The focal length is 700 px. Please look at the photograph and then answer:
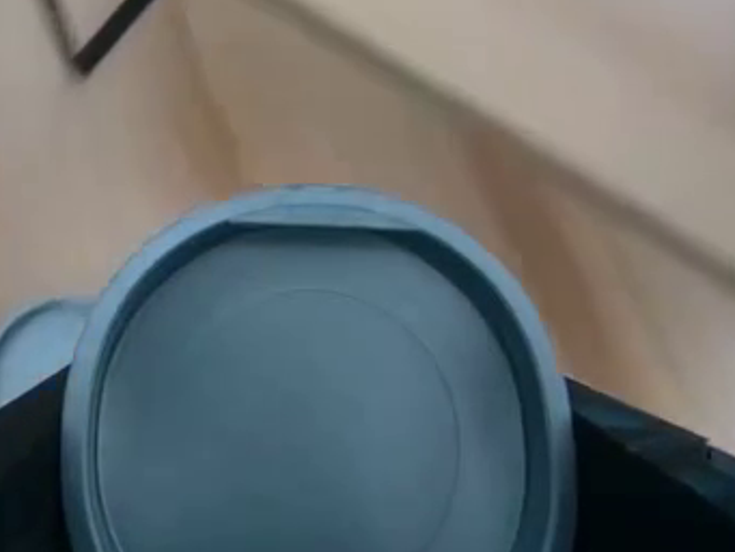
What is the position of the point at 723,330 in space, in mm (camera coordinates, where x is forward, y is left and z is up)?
(356, -161, -25)

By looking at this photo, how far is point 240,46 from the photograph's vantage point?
0.347 metres

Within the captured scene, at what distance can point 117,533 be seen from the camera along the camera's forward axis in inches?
3.07

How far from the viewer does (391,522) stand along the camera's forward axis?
0.085m

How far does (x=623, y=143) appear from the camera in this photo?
20.0 centimetres

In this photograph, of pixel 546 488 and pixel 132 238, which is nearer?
pixel 546 488

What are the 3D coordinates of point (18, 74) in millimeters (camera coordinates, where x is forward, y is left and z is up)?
(321, 172, 100)

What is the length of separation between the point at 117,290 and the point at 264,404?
0.074 feet

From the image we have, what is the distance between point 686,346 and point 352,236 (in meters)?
0.299

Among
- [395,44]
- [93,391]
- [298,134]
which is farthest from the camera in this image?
[298,134]

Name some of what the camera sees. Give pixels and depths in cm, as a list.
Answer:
- blue-lidded can (315, 445): 8.5 cm

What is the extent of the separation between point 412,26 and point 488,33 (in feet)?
0.069

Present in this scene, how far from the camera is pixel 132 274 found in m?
0.082

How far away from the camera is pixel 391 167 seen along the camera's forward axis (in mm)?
346

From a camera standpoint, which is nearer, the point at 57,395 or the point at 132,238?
the point at 57,395

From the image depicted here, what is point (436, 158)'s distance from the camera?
35.1 centimetres

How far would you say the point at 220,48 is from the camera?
34.5 centimetres

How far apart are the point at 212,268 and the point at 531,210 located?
0.285 m
